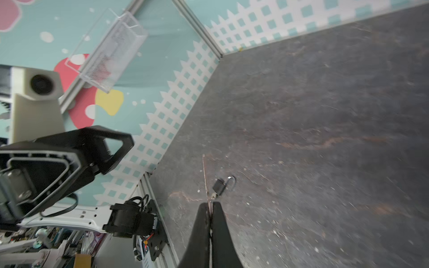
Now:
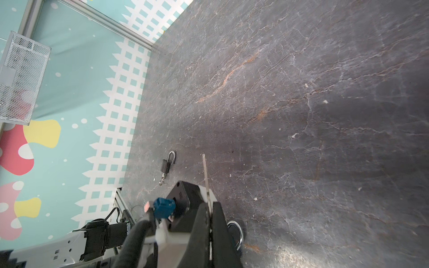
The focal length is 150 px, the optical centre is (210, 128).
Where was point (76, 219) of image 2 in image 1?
[104, 186]
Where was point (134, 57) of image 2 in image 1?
[202, 60]
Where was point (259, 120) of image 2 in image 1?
[376, 213]
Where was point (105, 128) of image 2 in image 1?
[156, 113]
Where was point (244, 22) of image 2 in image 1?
[371, 94]
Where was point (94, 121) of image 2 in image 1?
[150, 104]
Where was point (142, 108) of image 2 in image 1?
[196, 110]
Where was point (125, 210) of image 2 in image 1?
[152, 200]
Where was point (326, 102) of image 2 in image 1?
out of view
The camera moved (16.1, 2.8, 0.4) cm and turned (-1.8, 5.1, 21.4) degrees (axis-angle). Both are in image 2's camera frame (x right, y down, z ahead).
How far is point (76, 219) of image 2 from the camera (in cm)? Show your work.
Match in image 1: (104, 186)
Lens distortion: small, but non-square pixels can throw off triangulation
Depth ~ 66.2 cm
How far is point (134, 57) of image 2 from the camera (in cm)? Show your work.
Match in image 1: (202, 60)
Lens distortion: small, but non-square pixels can throw off triangulation
Depth ~ 80.1 cm
